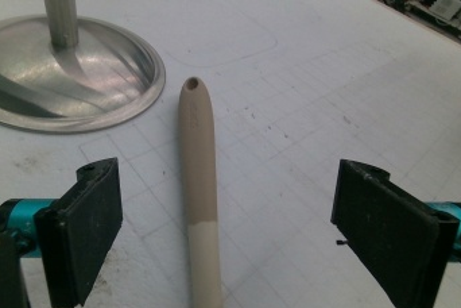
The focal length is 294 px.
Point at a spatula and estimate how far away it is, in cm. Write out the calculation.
Location: (201, 202)
Edges: (184, 202), (216, 200)
Size in the image = √((216 − 184)² + (202 − 200)²) = 32 px
True size ≈ 1.8 cm
Distance = focal length × true size / size in the image = 294 × 1.8 / 32 = 16.5 cm
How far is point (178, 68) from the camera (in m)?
0.254
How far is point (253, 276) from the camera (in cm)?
14.9
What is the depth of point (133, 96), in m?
0.213
